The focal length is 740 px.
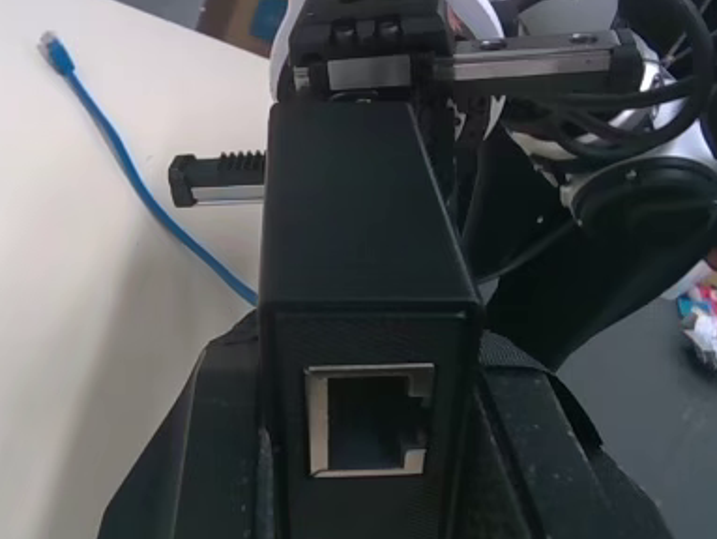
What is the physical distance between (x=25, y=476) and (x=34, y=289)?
97 millimetres

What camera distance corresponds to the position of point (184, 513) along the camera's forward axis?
0.197ft

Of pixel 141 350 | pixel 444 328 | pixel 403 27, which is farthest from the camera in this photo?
pixel 141 350

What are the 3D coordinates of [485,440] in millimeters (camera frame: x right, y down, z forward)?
(12, 16, 72)

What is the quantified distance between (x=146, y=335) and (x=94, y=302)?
1.10 inches

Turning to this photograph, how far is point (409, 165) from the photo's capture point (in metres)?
0.096

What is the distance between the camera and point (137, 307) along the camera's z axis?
0.314 m

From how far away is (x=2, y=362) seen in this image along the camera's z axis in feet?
0.844

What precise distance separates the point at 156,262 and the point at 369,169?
27.1 cm

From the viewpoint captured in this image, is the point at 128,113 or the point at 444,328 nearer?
the point at 444,328

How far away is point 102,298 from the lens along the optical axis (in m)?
0.309

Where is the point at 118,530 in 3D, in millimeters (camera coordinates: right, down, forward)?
(-21, 23, 62)

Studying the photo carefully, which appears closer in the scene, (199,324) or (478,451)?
(478,451)

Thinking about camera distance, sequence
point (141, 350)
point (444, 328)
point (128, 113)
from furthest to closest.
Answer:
point (128, 113)
point (141, 350)
point (444, 328)

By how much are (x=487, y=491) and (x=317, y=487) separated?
17 mm

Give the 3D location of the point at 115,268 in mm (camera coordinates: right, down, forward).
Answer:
(-111, -1, 330)

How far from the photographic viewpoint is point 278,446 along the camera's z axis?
0.073 metres

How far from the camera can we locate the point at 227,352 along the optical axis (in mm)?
83

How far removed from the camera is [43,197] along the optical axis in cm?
35.1

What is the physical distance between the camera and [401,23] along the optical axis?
167mm

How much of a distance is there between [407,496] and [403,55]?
0.114 m

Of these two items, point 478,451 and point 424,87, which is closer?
point 478,451

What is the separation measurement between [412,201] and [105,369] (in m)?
0.221
